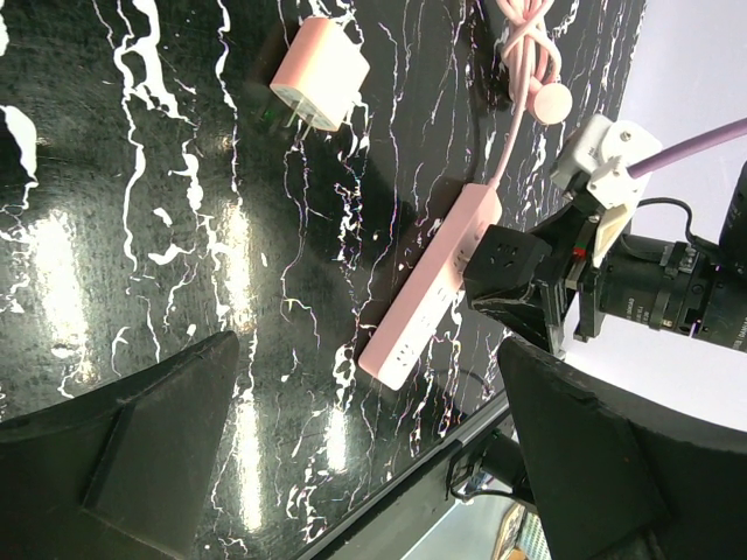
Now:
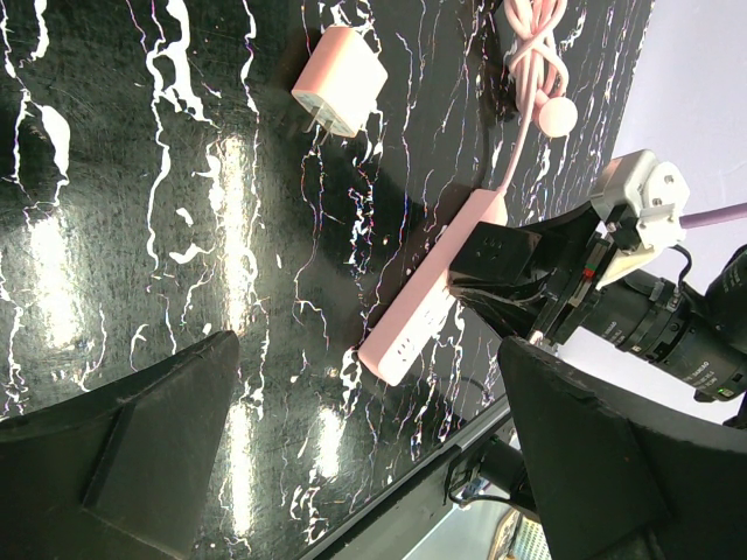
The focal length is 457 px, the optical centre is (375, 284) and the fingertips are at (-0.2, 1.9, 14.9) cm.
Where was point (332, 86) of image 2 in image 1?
[311, 79]
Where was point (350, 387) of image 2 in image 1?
[344, 385]
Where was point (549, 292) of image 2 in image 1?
[538, 279]
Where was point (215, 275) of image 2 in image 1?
[197, 276]
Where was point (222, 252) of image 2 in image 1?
[204, 252]
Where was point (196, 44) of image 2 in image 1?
[167, 39]
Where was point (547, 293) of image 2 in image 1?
[537, 281]
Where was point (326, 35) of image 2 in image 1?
[304, 27]
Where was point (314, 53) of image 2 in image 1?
[292, 45]
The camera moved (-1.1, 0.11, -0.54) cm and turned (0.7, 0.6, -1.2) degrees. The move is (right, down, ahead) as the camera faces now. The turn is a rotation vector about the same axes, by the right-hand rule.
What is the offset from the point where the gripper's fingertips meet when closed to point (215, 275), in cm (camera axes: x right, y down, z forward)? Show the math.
In image 1: (197, 276)
Lens distortion: small
Corrected for the turn = (197, 276) rotated by (-0.7, -0.6, 1.2) degrees = (192, 278)
Parallax in x = 192 - 215 = -23 px
Pixels from centre = 192 - 375 = -183 px
Depth = (focal length * move right - pixels from centre * move ahead) / parallax = (457 * (-1.1) - (-183) * (-0.54)) / (-23) = (-502.7 - 98.82) / (-23) = -601.52 / (-23) = 26.2 cm
Right of the camera = (x - centre x) * depth / focal length = (215 - 375) * 26.2 / 457 = -9.2 cm
Down from the camera = (y - centre y) * depth / focal length = (275 - 284) * 26.2 / 457 = -0.5 cm
From the fingertips = (right, down, depth) - fingertips = (-9.2, -0.5, 26.2) - (-0.2, 1.9, 14.9) = (-9.0, -2.4, 11.3) cm
Between the fingers? no
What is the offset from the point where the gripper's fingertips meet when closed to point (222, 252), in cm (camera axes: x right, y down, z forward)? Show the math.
In image 1: (204, 252)
Lens distortion: small
Corrected for the turn = (204, 252) rotated by (-0.7, -0.6, 1.2) degrees = (199, 254)
Parallax in x = 199 - 222 = -23 px
Pixels from centre = 199 - 375 = -176 px
Depth = (focal length * move right - pixels from centre * move ahead) / parallax = (457 * (-1.1) - (-176) * (-0.54)) / (-23) = (-502.7 - 95.04) / (-23) = -597.74 / (-23) = 26.0 cm
Right of the camera = (x - centre x) * depth / focal length = (222 - 375) * 26.0 / 457 = -8.7 cm
Down from the camera = (y - centre y) * depth / focal length = (252 - 284) * 26.0 / 457 = -1.8 cm
From the fingertips = (right, down, depth) - fingertips = (-8.7, -1.8, 26.0) - (-0.2, 1.9, 14.9) = (-8.5, -3.7, 11.1) cm
Between the fingers? no
